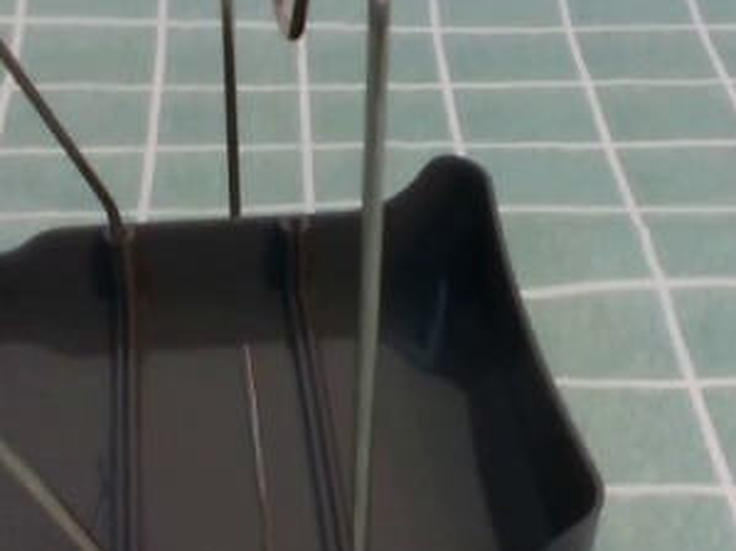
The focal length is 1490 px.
(1) Say the depth of the point located at [112, 498]. Reply in plain English.
Solution: From the lens, the point located at [112, 498] is about 35.9cm away.
(2) What is the Euclidean distance between the point located at [112, 498] and the point at [611, 397]? Reply in plain English.
Solution: Between the point located at [112, 498] and the point at [611, 397], the distance is 13.2cm.
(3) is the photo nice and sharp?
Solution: no, it's a bit soft and blurry
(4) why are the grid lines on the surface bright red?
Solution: they aren't red, they're white
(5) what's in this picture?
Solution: a dark tray-like container with thin metal rods or wires in and around it, sitting on a pale green surface with a white grid pattern.
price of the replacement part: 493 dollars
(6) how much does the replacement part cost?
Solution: 493 dollars
